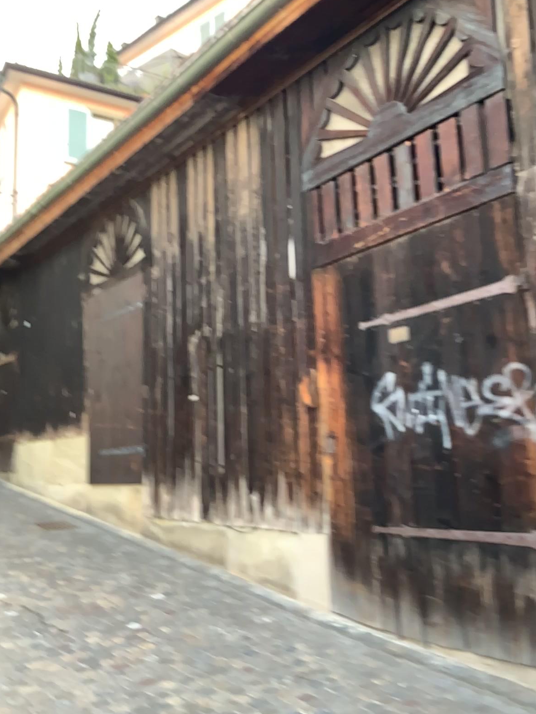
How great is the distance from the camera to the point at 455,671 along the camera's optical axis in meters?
4.18

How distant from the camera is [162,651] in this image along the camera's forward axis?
443 cm

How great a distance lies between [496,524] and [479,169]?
2.06m

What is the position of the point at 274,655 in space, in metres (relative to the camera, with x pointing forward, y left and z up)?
(4.42, -0.04, -1.78)

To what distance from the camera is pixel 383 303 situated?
4944mm

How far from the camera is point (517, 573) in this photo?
4010 millimetres

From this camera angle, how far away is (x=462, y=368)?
4.38m

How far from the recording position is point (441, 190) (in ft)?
15.0

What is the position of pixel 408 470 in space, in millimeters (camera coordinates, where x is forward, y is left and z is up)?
(4711, -893, -724)

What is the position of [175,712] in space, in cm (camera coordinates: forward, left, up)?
(359, 45, -172)

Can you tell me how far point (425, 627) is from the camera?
14.9 ft

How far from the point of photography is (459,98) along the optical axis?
4.48 meters

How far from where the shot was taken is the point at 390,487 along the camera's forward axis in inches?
190

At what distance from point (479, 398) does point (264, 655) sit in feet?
6.51
